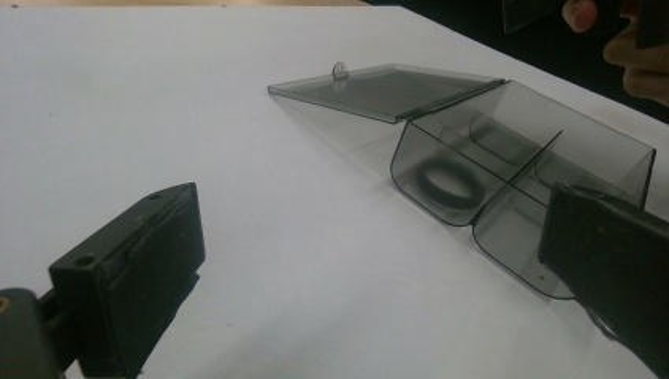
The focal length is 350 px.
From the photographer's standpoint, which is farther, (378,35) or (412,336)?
(378,35)

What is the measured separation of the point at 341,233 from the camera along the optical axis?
179 millimetres

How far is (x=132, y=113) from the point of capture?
215mm

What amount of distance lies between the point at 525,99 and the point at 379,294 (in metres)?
0.248

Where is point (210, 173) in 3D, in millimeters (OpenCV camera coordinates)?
(-69, -9, 190)

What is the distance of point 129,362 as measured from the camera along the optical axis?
0.061 m

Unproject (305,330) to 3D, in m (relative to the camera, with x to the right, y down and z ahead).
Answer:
(-0.012, 0.055, 0.135)

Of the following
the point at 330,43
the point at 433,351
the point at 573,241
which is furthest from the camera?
the point at 330,43

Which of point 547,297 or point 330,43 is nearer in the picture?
point 547,297

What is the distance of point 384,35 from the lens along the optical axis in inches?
19.56

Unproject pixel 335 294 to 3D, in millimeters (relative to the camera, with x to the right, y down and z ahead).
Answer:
(0, 46, 151)

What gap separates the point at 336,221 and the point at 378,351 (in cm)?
7.0

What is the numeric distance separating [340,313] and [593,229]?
103 millimetres

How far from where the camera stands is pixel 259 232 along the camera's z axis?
167 millimetres

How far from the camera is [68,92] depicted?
215 millimetres

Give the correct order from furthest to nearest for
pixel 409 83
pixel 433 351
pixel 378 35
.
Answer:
pixel 378 35 → pixel 409 83 → pixel 433 351

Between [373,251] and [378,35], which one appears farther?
[378,35]

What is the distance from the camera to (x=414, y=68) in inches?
16.31

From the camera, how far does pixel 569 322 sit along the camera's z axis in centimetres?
17.0

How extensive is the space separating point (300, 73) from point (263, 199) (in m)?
0.180

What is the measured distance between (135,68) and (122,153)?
108 millimetres

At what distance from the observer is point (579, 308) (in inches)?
7.01

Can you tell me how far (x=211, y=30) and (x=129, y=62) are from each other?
0.116 metres
